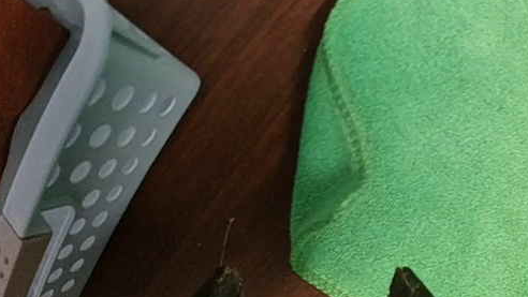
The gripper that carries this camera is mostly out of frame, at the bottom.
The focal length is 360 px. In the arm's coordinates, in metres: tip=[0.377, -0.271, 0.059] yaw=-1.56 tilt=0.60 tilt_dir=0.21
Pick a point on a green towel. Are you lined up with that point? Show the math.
Green towel: pixel (472, 153)
Where the gripper would land, going straight down: (328, 247)
Error right in the image: about 0.060 m
Error up in the image: about 0.038 m
Image right, in the arm's axes = (cos(yaw), sin(yaw)) = (cos(-1.56), sin(-1.56)) = (0.011, -1.000)
Image up, in the arm's axes = (-sin(yaw), cos(yaw)) = (1.000, 0.011)
Move = error right * image right + error up * image up = 0.060 * (0.011, -1.000) + 0.038 * (1.000, 0.011) = (0.039, -0.060) m
Goal = tip + move = (0.377, -0.271) + (0.039, -0.060) = (0.416, -0.331) m
Length of the move = sqrt(0.039^2 + (-0.060)^2) = 0.072 m
Lined up (within 0.02 m)? 0.072 >= 0.02, so no
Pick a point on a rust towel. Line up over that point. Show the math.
Rust towel: pixel (10, 43)
Where the gripper would land, going straight down: (328, 247)
Error right in the image: about -0.141 m
Error up in the image: about 0.084 m
Image right, in the arm's axes = (cos(yaw), sin(yaw)) = (cos(-1.56), sin(-1.56)) = (0.011, -1.000)
Image up, in the arm's axes = (-sin(yaw), cos(yaw)) = (1.000, 0.011)
Move = error right * image right + error up * image up = -0.141 * (0.011, -1.000) + 0.084 * (1.000, 0.011) = (0.082, 0.142) m
Goal = tip + move = (0.377, -0.271) + (0.082, 0.142) = (0.459, -0.129) m
Length of the move = sqrt(0.082^2 + 0.142^2) = 0.164 m
Lined up already (within 0.02 m)? 0.164 >= 0.02, so no
